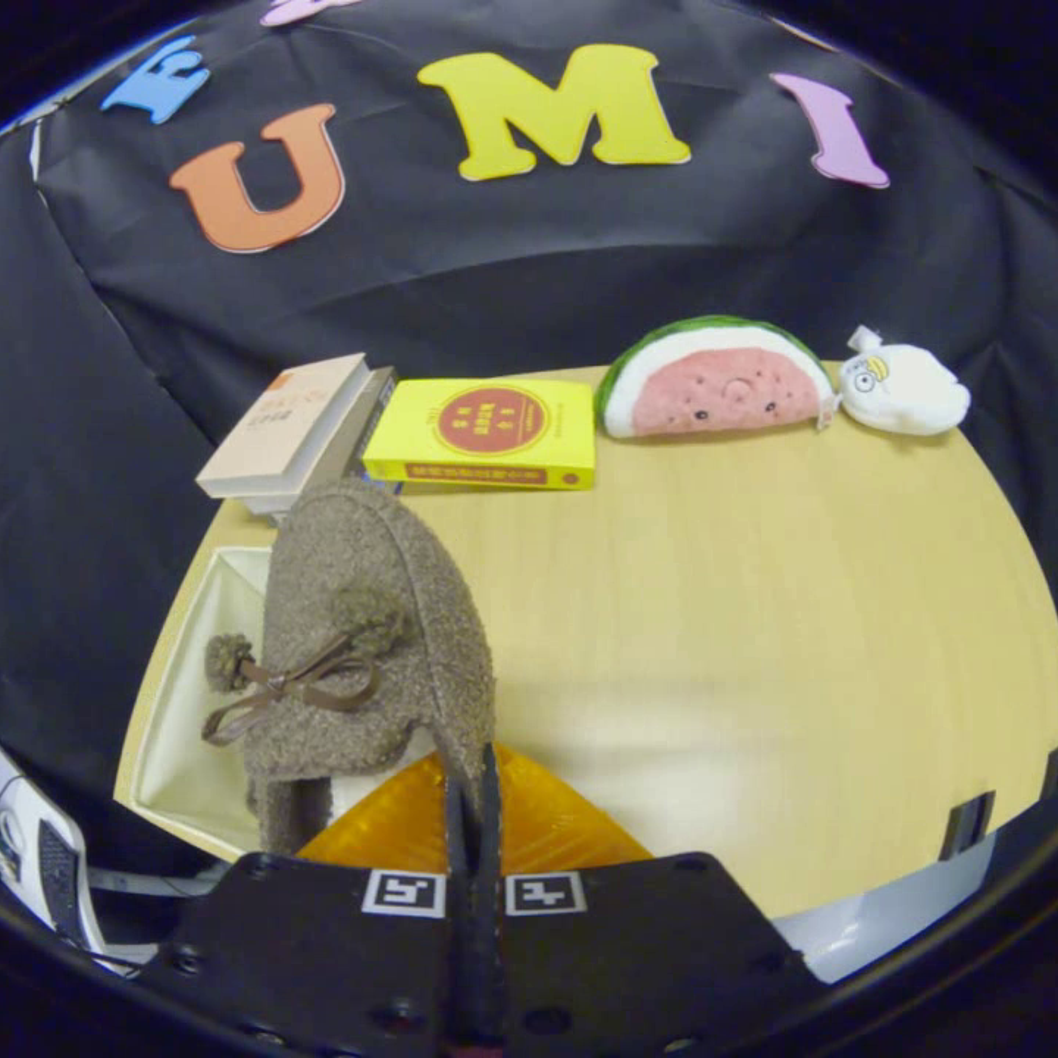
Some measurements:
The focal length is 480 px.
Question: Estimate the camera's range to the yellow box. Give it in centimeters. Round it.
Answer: 56 cm

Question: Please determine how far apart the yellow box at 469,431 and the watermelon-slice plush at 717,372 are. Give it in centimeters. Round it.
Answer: 31 cm

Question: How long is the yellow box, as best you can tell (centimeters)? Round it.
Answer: 27 cm

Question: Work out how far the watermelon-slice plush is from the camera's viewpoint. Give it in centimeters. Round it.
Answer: 47 cm

